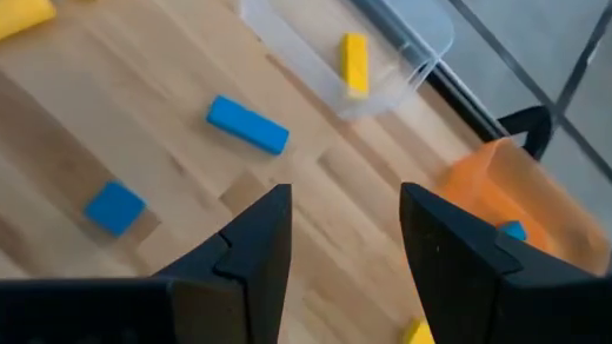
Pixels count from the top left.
> Taking the yellow bar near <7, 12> as the starting point, is the orange tray near <499, 185> up or down in the frame?
down
> Can you tell me if the blue cube near <114, 207> is too wide for a gripper that opens to 1 centimeter? Answer yes or no.
Yes.
> left or right: which way should the blue cube near <114, 207> move to be centred horizontally in the shot?
right
> Going by the image alone, is the orange tray near <499, 185> on the right or the left of the yellow bar?
right
> To reach the blue cube near <114, 207> in this image, which way should the yellow bar go vertically?
down
> What is the depth of the orange tray near <499, 185> relative to the blue cube near <114, 207>, as seen from the camera: farther or closer?
farther
> Is the orange tray near <499, 185> farther from the camera or closer to it than the yellow bar?
farther
